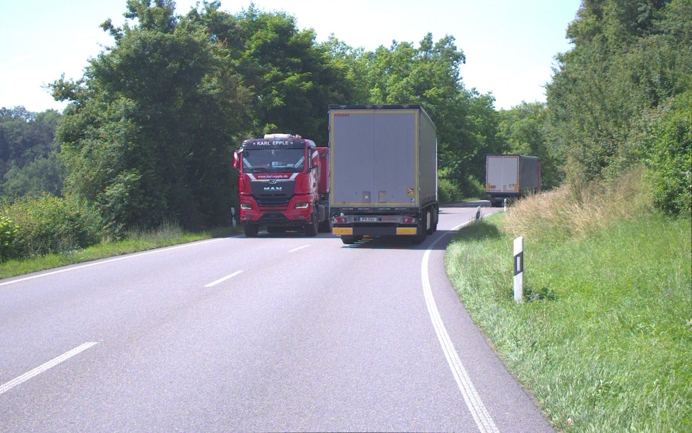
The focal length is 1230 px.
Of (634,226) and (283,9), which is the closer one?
(634,226)

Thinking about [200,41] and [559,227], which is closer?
[559,227]

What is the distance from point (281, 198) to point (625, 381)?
34.6 metres

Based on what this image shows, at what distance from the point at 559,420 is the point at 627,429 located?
1.05m

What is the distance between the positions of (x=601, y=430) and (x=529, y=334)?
186 inches

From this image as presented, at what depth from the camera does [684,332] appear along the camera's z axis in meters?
11.6

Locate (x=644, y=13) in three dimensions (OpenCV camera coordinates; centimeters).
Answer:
(1588, -1040, 6527)

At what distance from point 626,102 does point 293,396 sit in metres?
30.5

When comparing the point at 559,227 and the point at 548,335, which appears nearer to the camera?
the point at 548,335

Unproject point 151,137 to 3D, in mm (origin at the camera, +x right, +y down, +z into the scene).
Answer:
(-6841, -2652, 44042)

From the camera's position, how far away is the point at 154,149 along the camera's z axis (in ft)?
143

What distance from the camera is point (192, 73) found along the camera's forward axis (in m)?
45.0

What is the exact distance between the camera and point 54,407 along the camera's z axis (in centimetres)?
886

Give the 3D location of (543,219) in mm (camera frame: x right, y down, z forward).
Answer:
(5369, 195, 33171)

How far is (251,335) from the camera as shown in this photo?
13365mm

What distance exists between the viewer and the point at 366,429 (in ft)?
26.4

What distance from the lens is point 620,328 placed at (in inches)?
482

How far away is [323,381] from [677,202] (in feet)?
56.9

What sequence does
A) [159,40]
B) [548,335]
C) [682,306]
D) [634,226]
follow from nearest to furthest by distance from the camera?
[548,335] < [682,306] < [634,226] < [159,40]

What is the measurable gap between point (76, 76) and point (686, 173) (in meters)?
28.7

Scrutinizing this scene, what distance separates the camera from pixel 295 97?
6791cm

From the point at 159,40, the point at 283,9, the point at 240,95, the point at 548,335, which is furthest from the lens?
the point at 283,9

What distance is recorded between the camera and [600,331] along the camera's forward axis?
40.1 feet
